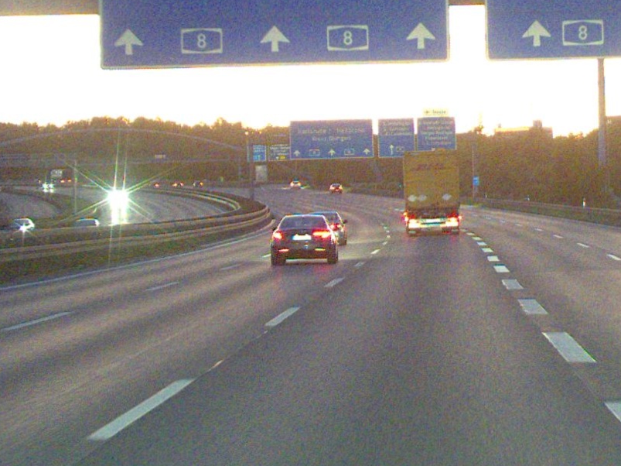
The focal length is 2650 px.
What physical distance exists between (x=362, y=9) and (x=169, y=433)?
50239mm

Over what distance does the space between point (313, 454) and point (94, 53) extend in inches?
2058

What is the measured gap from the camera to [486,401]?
2155 cm

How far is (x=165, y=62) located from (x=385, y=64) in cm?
570

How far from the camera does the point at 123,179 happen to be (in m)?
69.1

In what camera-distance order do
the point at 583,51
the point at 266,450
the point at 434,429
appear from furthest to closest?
the point at 583,51
the point at 434,429
the point at 266,450

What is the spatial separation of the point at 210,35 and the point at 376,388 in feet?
150

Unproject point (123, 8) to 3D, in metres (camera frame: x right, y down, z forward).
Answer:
(-4.79, -5.71, 68.41)

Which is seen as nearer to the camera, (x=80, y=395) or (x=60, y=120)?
(x=80, y=395)

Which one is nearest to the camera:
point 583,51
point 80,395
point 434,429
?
point 434,429

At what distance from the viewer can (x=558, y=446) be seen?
17.5 m

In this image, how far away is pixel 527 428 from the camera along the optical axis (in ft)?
61.8

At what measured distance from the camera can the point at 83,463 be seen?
54.8ft

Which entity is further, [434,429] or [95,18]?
[95,18]

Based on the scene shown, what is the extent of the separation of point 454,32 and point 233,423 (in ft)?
162

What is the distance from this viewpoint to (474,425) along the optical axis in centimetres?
1927

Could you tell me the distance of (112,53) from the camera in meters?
68.8

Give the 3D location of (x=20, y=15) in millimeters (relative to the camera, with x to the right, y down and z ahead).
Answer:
(-7567, -5627, 69807)

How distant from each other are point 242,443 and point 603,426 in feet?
8.90

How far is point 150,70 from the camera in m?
71.2

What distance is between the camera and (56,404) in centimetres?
2186

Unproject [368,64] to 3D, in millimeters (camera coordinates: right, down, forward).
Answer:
(1505, -4314, 68521)
